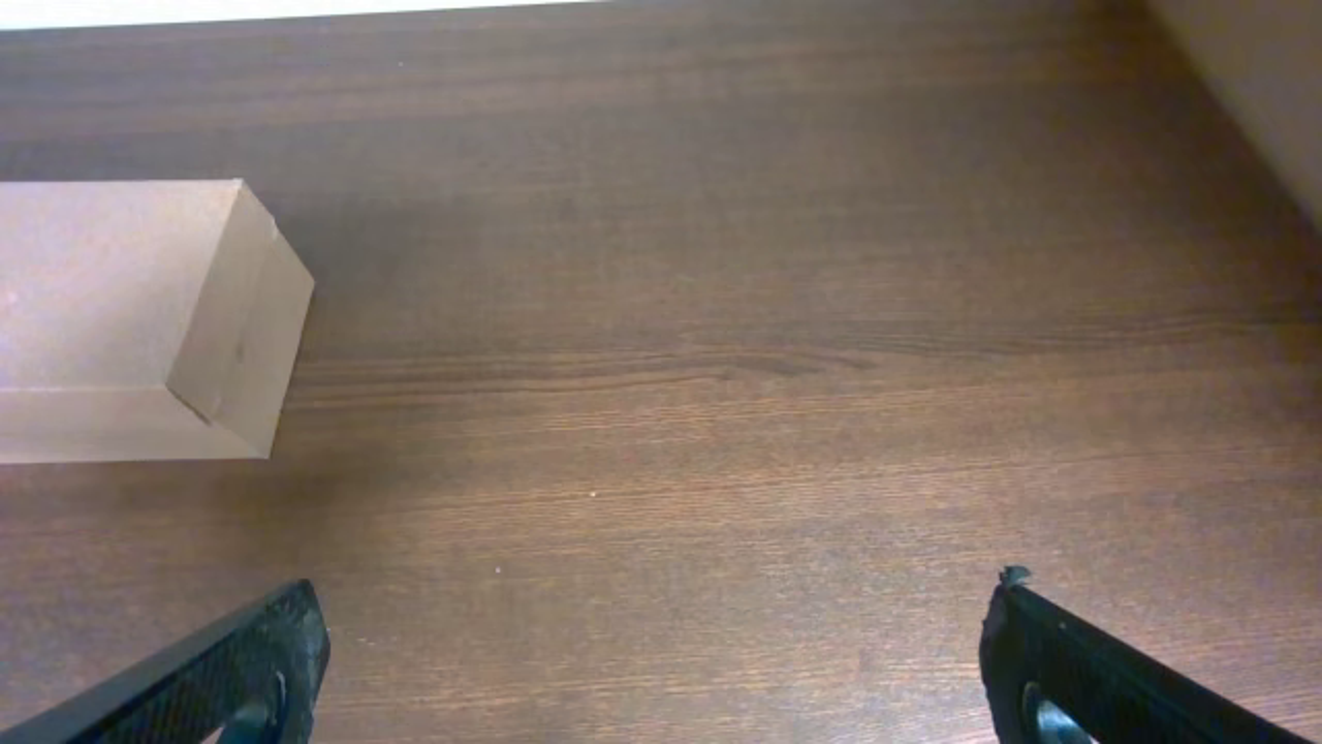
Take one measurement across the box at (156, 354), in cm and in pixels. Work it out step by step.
Physical span ≈ 15.7 cm
Edge pixels: (154, 183), (158, 458)
Span in pixels = √((158 - 154)² + (458 - 183)²) = 275 px
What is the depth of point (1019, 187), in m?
0.528
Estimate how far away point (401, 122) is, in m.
0.555
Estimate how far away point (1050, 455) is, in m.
0.414
